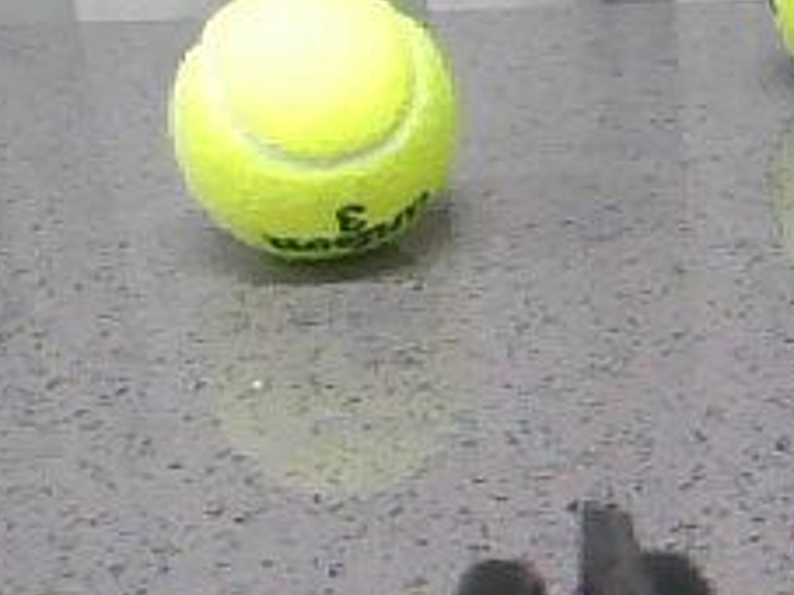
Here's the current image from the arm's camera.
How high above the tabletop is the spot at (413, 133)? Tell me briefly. It's 3.6 cm up.
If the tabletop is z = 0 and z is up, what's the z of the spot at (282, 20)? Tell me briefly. Its height is 6.4 cm.
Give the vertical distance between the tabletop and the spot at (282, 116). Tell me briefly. It's 4.5 cm up.
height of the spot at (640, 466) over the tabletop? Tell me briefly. It's 0.0 cm up.
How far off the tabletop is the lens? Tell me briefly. The camera is at 16.3 cm.
